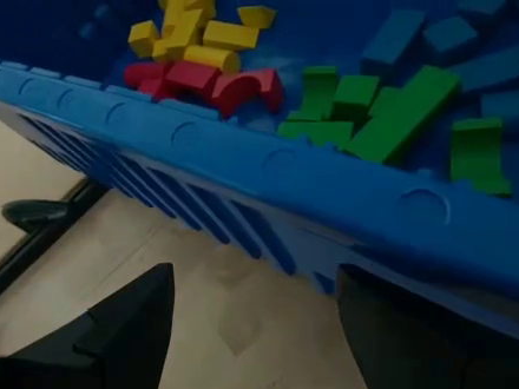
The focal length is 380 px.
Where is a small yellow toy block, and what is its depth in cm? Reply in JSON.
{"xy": [262, 19], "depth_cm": 42.2}
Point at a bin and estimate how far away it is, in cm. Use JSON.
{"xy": [314, 208], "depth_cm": 8.9}
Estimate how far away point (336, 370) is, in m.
0.253
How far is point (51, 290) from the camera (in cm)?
41.2
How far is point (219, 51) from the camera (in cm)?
40.1
